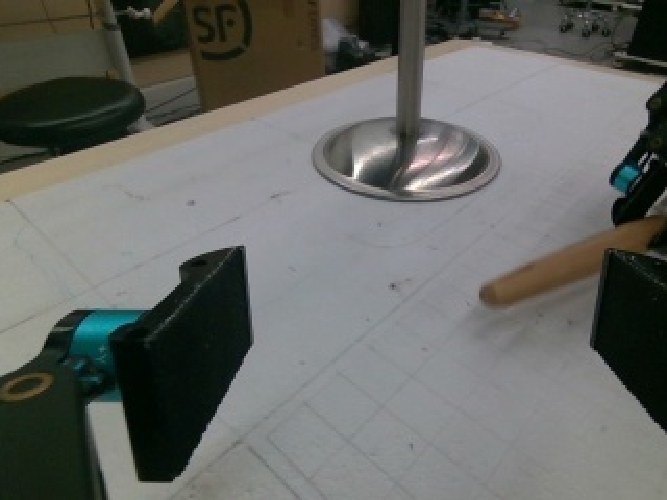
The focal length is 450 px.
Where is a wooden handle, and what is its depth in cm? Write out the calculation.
Pixel: (572, 265)
Endpoints: (569, 246), (582, 279)
Apparent size = √((582 - 569)² + (279 - 246)²) = 35 px
True size ≈ 1.7 cm
Distance = focal length × true size / apparent size = 450 × 1.7 / 35 = 21.9 cm
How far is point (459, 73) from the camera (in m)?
0.549
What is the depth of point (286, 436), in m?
0.174
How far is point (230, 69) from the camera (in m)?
1.797
